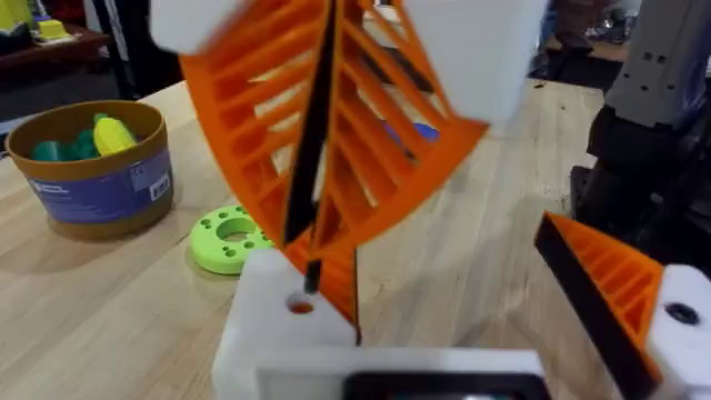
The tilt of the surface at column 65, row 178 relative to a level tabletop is 84 deg.
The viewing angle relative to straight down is 54 deg.
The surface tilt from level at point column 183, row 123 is 0 deg.
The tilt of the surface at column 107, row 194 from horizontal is 85 deg.
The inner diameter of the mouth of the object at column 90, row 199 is 13.4 centimeters.
